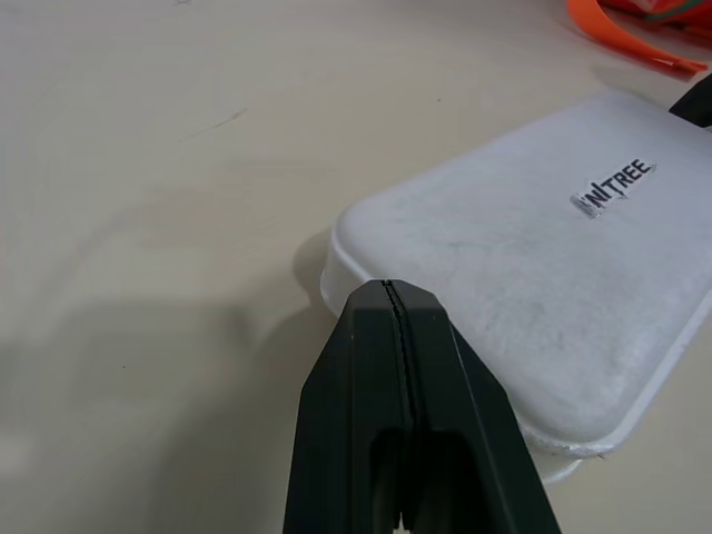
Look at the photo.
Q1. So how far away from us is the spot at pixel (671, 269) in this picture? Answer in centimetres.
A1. Approx. 12.2 cm

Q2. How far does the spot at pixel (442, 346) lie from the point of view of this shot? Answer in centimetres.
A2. Approx. 7.0 cm

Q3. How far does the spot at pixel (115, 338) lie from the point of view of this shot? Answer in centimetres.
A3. Approx. 12.6 cm

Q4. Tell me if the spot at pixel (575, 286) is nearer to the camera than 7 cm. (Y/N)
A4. N

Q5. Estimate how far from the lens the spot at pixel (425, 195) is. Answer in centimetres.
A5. Approx. 12.8 cm

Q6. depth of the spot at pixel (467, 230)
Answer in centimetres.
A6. Approx. 12.0 cm

